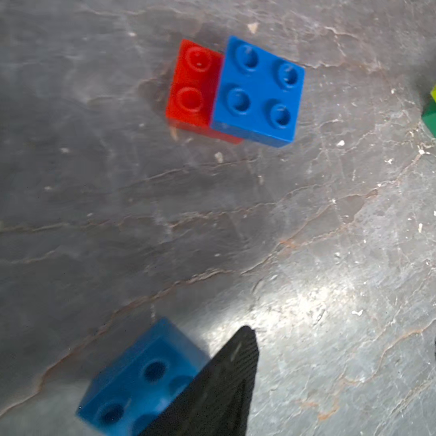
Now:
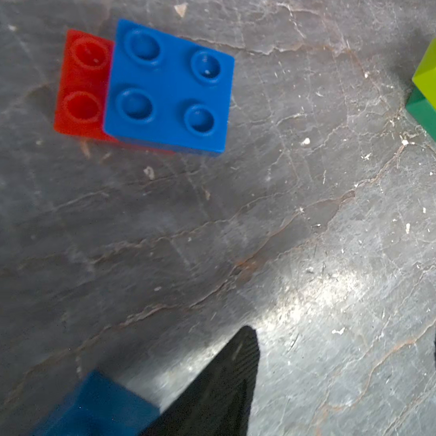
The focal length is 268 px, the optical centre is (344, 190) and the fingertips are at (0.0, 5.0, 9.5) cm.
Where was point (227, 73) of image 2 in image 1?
[301, 82]
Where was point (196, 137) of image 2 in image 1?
[277, 129]
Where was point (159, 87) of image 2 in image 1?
[255, 89]
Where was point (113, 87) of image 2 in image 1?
[224, 86]
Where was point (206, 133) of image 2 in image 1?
[284, 126]
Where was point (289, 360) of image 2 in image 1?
[315, 332]
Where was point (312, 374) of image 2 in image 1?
[333, 348]
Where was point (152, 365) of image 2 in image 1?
[208, 319]
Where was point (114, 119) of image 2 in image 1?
[223, 110]
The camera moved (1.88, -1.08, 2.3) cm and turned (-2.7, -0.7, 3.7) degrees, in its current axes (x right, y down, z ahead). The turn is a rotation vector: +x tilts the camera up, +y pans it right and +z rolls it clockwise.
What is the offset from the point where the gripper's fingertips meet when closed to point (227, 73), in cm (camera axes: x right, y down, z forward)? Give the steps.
Match in image 1: (301, 82)
Lens distortion: small
Corrected for the turn = (301, 82) rotated by (2.7, 0.7, -3.7) degrees = (296, 70)
Parallax in x = 296 - 227 = 69 px
Pixels from centre = 296 - 344 = -48 px
Depth = (focal length * move right - pixels from centre * move ahead) / parallax = (268 * 1.88 - (-48) * 2.3) / 69 = (503.84 - (-110.4)) / 69 = 614.24 / 69 = 8.9 cm
Right of the camera: about -3.9 cm
Down from the camera: about -3.6 cm
From the fingertips = (right, down, depth) - fingertips = (-3.9, -3.6, 8.9) - (0.0, 5.0, 9.5) = (-3.9, -8.6, -0.6) cm
If I closed now, would that point be between the fingertips? no
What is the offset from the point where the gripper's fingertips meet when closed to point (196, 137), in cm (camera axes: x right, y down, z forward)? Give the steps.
Match in image 1: (277, 129)
Lens distortion: small
Corrected for the turn = (277, 129) rotated by (2.7, 0.7, -3.7) degrees = (275, 120)
Parallax in x = 275 - 196 = 79 px
Pixels from centre = 275 - 344 = -69 px
Depth = (focal length * move right - pixels from centre * move ahead) / parallax = (268 * 1.88 - (-69) * 2.3) / 79 = (503.84 - (-158.7)) / 79 = 662.54 / 79 = 8.4 cm
Right of the camera: about -4.6 cm
Down from the camera: about -1.5 cm
From the fingertips = (right, down, depth) - fingertips = (-4.6, -1.5, 8.4) - (0.0, 5.0, 9.5) = (-4.6, -6.5, -1.1) cm
If I closed now, would that point be between the fingertips? no
